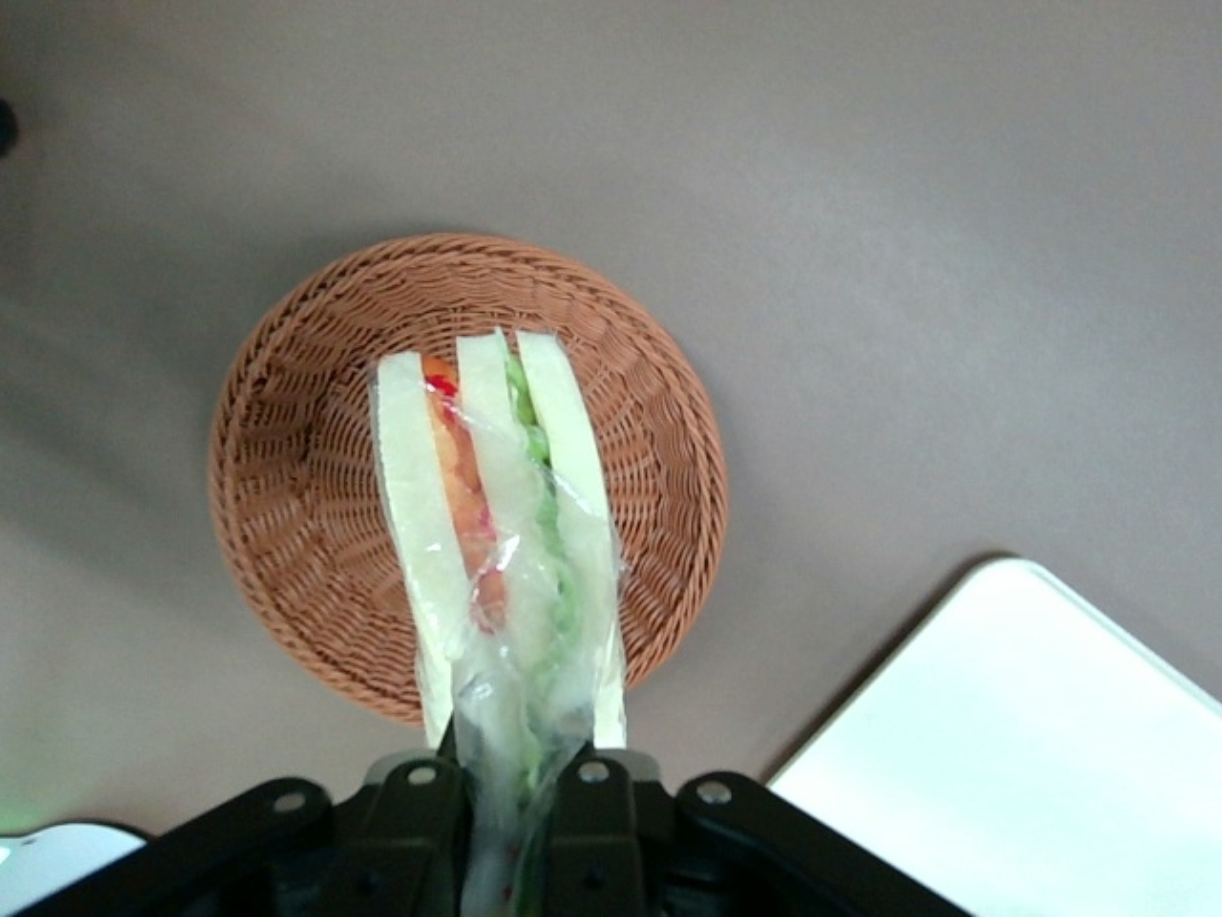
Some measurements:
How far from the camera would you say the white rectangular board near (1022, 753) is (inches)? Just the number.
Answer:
20.1
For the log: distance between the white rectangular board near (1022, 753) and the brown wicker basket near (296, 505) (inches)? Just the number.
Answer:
20.2
